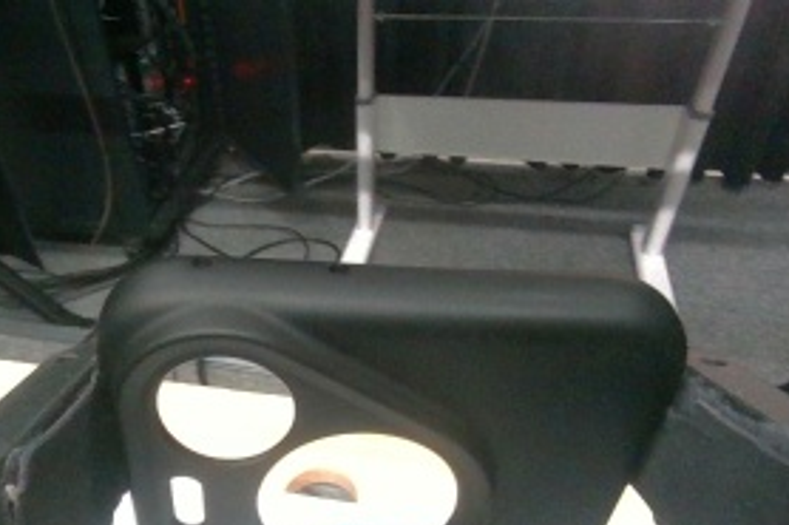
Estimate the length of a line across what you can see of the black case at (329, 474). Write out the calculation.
Real size ~ 7.0 cm
Edge pixels: (132, 467), (622, 486)
Size in pixels = sqrt((622 - 132)**2 + (486 - 467)**2) = 490 px
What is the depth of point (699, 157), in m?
1.903
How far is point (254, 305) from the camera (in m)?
0.076
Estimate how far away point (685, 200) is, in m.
1.853
